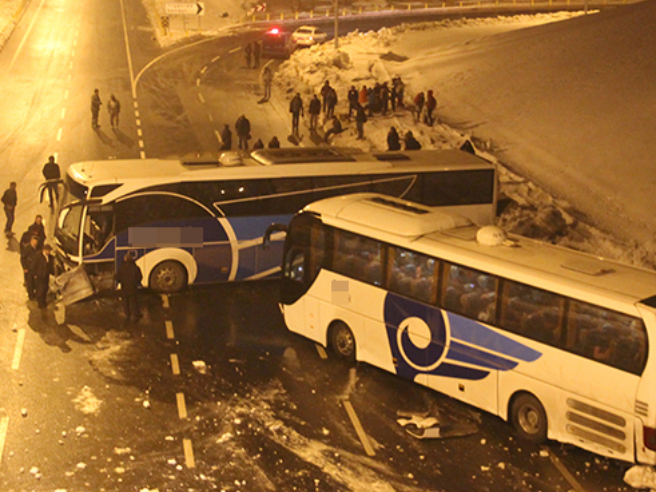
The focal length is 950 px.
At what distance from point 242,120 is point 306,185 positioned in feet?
37.6

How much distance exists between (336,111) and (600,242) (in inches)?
640

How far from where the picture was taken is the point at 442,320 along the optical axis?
14.7m

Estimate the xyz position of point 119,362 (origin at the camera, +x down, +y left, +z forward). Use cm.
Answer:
(200, 355, 1640)

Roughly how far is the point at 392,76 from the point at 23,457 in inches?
1236

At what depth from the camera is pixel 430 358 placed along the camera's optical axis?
49.1ft

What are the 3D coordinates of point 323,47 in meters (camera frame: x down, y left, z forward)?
(-9.98, 0.19, 47.59)

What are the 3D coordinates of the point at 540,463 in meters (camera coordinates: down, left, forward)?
(3.05, -2.99, 13.19)

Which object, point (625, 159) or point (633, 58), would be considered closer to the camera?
point (625, 159)

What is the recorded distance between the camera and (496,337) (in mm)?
13860

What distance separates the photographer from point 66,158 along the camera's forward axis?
3094cm

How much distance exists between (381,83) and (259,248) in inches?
758

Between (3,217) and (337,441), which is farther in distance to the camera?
(3,217)

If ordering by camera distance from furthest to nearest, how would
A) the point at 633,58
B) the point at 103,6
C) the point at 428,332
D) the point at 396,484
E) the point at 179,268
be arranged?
the point at 103,6 > the point at 633,58 > the point at 179,268 > the point at 428,332 > the point at 396,484

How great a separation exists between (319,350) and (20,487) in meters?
6.23

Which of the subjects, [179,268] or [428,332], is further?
[179,268]

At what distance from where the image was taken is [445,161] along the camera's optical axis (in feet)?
70.9

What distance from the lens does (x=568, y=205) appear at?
80.9 feet

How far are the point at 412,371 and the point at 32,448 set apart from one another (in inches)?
231

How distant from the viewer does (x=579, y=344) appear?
1270 cm

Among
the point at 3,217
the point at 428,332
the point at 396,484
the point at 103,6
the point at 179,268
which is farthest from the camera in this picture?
the point at 103,6

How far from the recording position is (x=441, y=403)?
49.7 feet

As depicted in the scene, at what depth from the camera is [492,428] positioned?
14261mm
